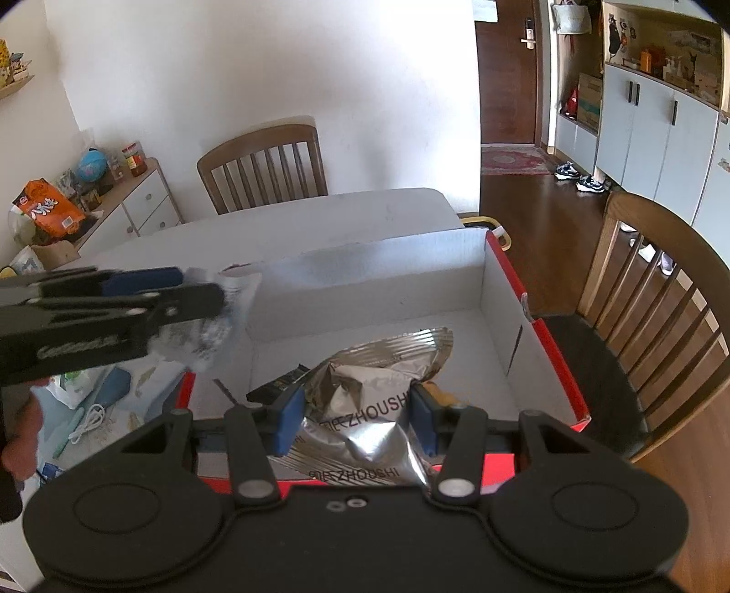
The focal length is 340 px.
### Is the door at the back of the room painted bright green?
No, the door at the back of the room is dark brown.

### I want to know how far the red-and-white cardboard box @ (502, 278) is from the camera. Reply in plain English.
28.0 centimetres, roughly.

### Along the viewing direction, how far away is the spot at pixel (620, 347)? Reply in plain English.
The spot at pixel (620, 347) sits about 64.1 centimetres away.

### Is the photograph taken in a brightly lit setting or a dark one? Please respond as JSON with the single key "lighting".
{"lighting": "brightly lit"}

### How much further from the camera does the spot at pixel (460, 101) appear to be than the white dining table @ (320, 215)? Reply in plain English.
Around 43.2 centimetres, I think.

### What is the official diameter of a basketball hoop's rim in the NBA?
The rim of an NBA basketball hoop has an inside diameter of 18 inches, or about 46 centimetres.

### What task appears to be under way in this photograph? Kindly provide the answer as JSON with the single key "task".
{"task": "using a gripper to move a packet into or out of an open box"}

